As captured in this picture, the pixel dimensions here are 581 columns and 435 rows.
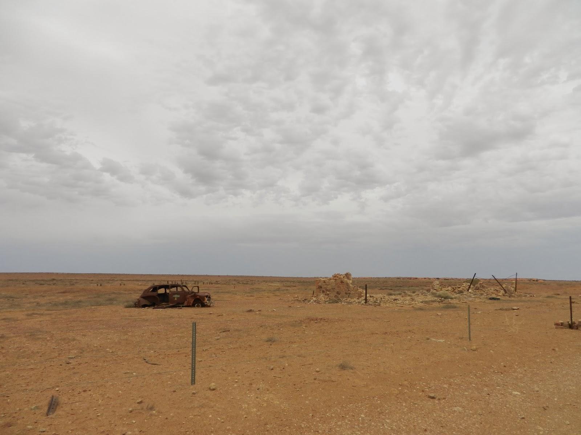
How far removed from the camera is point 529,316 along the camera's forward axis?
2059cm

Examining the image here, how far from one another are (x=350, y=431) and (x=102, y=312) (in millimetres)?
19245

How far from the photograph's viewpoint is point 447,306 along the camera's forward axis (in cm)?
2589

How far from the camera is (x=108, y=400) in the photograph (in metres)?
7.36

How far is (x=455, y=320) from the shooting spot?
60.7 feet

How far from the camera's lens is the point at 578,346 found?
42.6 feet

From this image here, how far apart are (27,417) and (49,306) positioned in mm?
22140

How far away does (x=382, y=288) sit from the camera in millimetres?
55781

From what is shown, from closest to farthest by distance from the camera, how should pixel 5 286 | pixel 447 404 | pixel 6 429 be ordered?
pixel 6 429, pixel 447 404, pixel 5 286

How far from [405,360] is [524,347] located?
495cm

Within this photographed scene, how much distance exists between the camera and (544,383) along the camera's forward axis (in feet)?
29.3

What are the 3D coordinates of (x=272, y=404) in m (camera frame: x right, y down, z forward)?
(-0.34, 3.53, 7.33)

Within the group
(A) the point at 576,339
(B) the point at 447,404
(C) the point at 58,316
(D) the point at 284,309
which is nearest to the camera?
(B) the point at 447,404

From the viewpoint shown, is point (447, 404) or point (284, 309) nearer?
point (447, 404)

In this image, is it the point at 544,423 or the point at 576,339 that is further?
the point at 576,339

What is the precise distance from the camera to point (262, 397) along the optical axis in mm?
7652

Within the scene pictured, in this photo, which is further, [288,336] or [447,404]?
[288,336]

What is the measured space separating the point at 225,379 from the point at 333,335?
6.51 meters

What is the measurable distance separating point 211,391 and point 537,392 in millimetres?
6906

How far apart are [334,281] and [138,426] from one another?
26951 mm

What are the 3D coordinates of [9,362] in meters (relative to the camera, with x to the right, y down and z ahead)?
(-7.36, 3.82, 10.20)

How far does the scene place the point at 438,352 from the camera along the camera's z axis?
38.1ft

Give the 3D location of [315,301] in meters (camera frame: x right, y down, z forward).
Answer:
(1.92, 6.61, 30.45)
